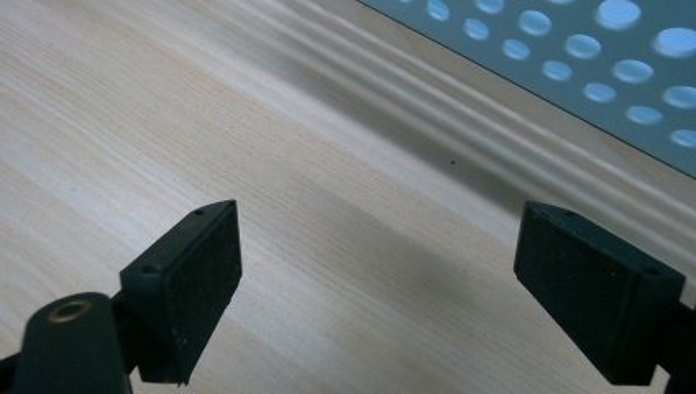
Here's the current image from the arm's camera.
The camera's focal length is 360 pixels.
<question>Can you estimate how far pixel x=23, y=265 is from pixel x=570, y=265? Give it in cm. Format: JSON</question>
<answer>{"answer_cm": 20.3}</answer>
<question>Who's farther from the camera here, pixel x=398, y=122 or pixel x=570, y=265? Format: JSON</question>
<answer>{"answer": "pixel x=398, y=122"}</answer>
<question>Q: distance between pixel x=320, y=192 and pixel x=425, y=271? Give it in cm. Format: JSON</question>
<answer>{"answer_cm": 5.1}</answer>
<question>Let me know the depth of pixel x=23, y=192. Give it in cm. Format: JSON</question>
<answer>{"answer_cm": 15.6}</answer>
